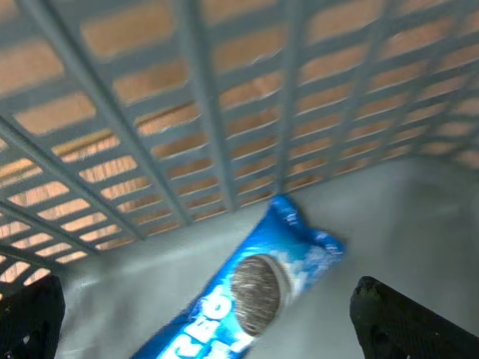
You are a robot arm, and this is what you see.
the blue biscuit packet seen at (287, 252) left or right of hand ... right
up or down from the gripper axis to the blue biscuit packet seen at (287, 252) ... down
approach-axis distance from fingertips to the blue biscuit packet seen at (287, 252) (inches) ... 4.0
